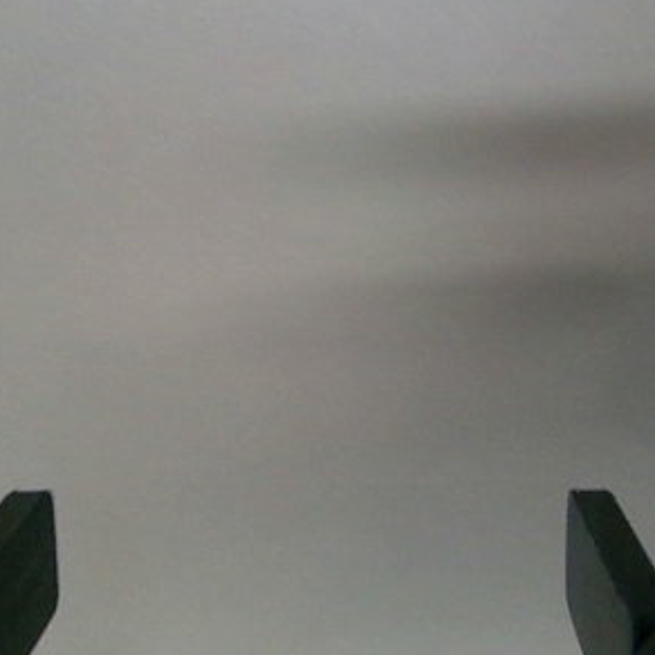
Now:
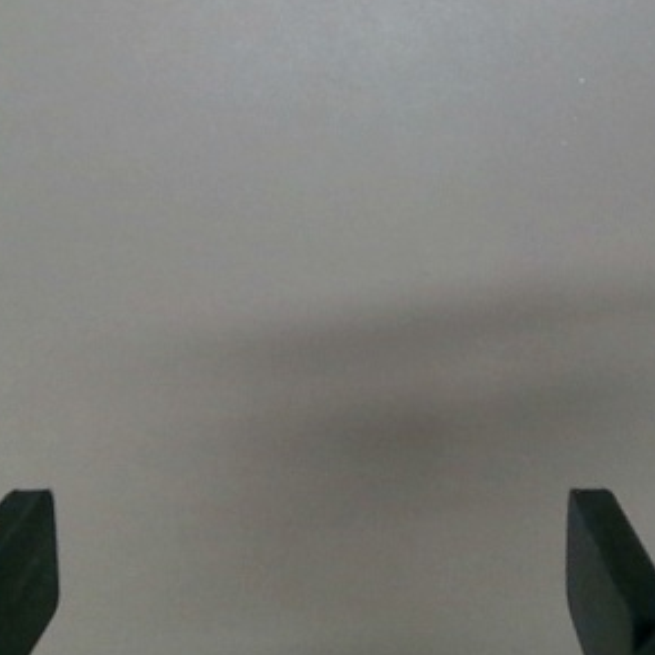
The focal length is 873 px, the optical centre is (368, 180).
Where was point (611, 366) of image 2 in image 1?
[165, 355]
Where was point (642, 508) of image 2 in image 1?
[206, 509]
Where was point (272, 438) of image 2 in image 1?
out of view
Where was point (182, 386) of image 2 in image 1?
out of view
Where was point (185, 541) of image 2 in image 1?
out of view
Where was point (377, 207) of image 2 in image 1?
out of view
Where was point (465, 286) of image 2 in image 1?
out of view
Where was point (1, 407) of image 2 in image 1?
out of view
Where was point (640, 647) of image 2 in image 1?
on the gripper
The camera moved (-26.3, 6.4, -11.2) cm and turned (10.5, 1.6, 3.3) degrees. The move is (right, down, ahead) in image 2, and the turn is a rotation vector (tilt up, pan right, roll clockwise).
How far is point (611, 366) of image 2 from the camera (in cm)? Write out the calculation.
Match in image 1: (165, 355)
Lens distortion: small
Corrected for the turn = (165, 355) rotated by (-10.5, -1.6, -3.3) degrees = (142, 545)
Parallax in x = 142 - 611 = -469 px
Pixels from centre = 142 - 368 = -226 px
Depth = (focal length * move right - pixels from centre * move ahead) / parallax = (873 * (-26.3) - (-226) * (-11.2)) / (-469) = (-22959.9 - 2531.2) / (-469) = -25491.1 / (-469) = 54.4 cm
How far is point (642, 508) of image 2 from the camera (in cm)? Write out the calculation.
Match in image 1: (206, 509)
Lens distortion: small
Corrected for the turn = (206, 509) rotated by (-10.5, -1.6, -3.3) degrees = (190, 721)
Parallax in x = 190 - 642 = -452 px
Pixels from centre = 190 - 368 = -178 px
Depth = (focal length * move right - pixels from centre * move ahead) / parallax = (873 * (-26.3) - (-178) * (-11.2)) / (-452) = (-22959.9 - 1993.6) / (-452) = -24953.5 / (-452) = 55.2 cm
